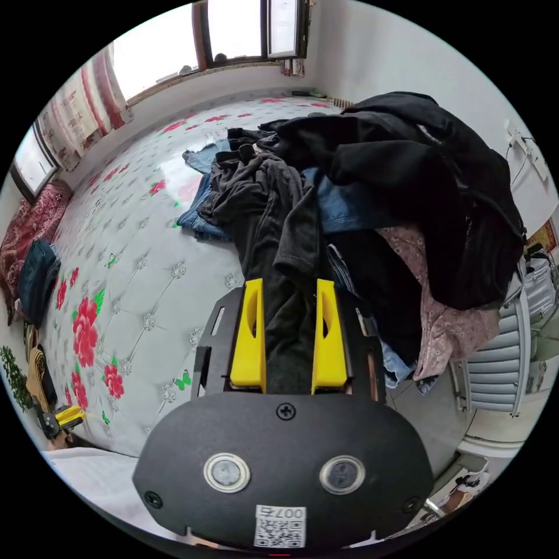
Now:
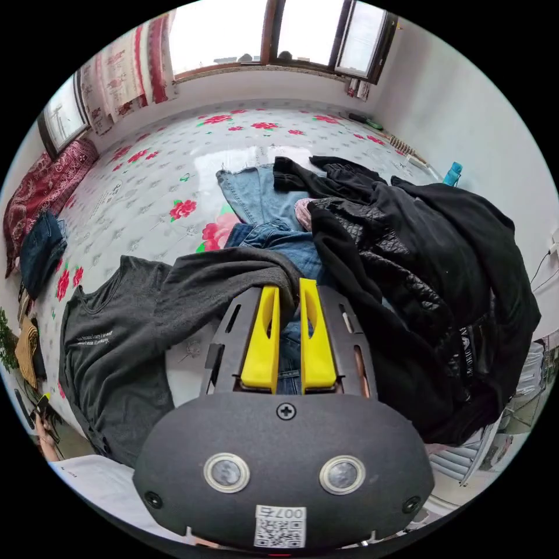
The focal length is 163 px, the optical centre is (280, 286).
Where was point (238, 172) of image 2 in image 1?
[200, 150]
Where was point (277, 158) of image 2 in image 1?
[229, 130]
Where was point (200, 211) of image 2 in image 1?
[174, 181]
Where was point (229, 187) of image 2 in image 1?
[194, 160]
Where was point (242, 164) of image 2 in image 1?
[202, 146]
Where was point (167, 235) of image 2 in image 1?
[150, 205]
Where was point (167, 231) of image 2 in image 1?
[149, 203]
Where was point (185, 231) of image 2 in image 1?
[164, 196]
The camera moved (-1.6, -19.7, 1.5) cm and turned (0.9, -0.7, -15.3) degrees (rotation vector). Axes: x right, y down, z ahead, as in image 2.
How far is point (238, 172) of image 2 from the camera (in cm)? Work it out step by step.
Same point in image 1: (200, 150)
Lens distortion: too large to triangulate
Estimated depth ≈ 44.5 cm
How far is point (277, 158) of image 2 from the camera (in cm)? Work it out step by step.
Same point in image 1: (229, 130)
Lens distortion: too large to triangulate
Estimated depth ≈ 41.4 cm
